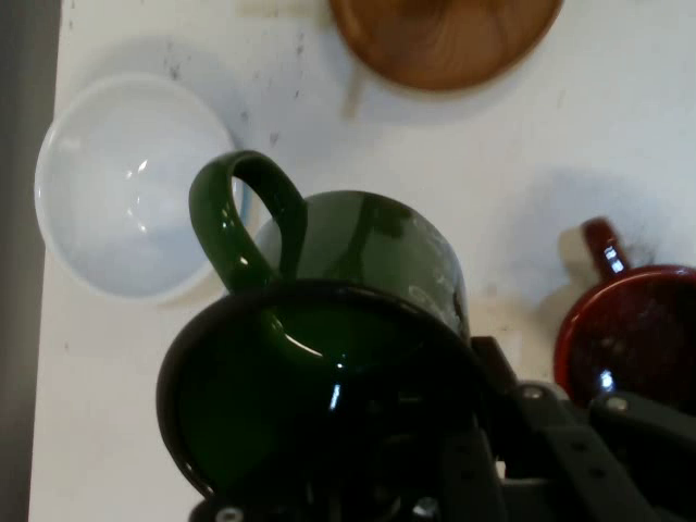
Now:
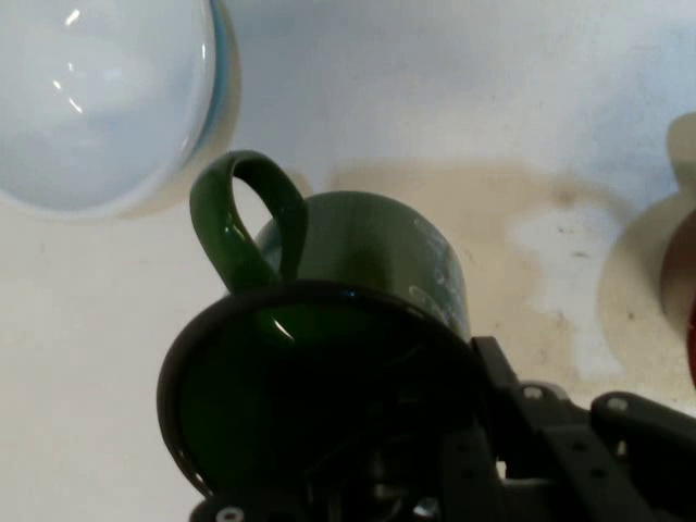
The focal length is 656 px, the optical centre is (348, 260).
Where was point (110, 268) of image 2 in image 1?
[157, 346]
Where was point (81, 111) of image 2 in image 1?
[144, 230]
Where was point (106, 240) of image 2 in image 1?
[155, 325]
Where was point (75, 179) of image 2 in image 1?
[138, 278]
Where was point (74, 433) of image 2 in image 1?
[120, 484]
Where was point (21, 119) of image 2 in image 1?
[101, 236]
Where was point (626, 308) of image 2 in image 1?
[540, 369]
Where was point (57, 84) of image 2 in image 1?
[129, 211]
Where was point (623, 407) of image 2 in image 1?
on the gripper
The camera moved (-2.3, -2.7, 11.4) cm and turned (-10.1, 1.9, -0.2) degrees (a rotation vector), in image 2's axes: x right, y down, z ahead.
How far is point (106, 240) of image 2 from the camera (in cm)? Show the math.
In image 1: (155, 325)
Lens distortion: small
Corrected for the turn = (155, 325) rotated by (10.1, -1.9, 0.2) degrees = (131, 208)
Parallax in y = 208 - 240 = -32 px
Pixels from centre = 208 - 260 = -52 px
Depth = (focal length × move down - pixels from centre × move ahead) / parallax = (656 × (-2.7) - (-52) × 11.4) / (-32) = (-1771.2 - (-592.8)) / (-32) = -1178.4 / (-32) = 36.8 cm
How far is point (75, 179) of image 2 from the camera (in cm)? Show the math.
In image 1: (138, 278)
Lens distortion: small
Corrected for the turn = (138, 278) rotated by (10.1, -1.9, 0.2) degrees = (111, 160)
Parallax in x = 111 - 75 = 36 px
Pixels from centre = 111 - 348 = -237 px
Depth = (focal length × move right - pixels from centre × move ahead) / parallax = (656 × (-2.3) - (-237) × 11.4) / 36 = (-1508.8 - (-2701.8)) / 36 = 1193 / 36 = 33.1 cm
